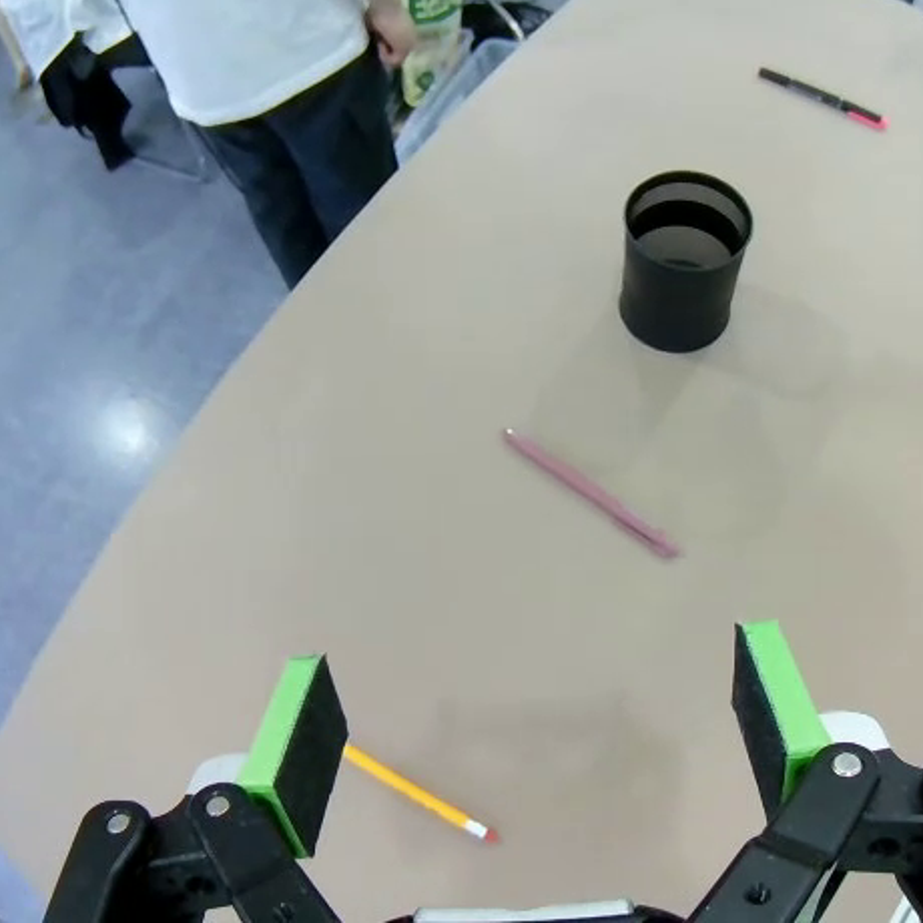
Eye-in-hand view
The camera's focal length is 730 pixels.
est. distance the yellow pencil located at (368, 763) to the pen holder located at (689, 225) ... 417 millimeters
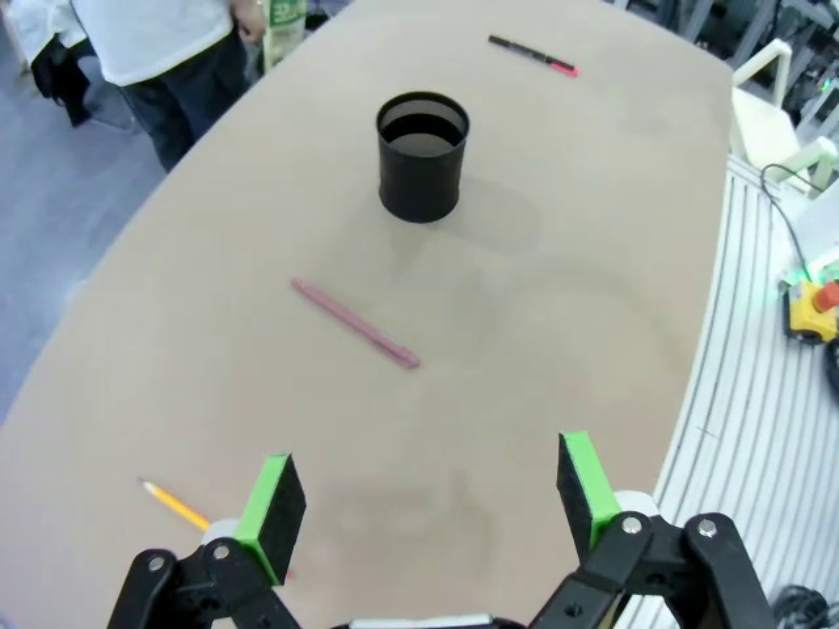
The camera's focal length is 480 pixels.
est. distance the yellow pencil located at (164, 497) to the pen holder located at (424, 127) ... 415 millimeters
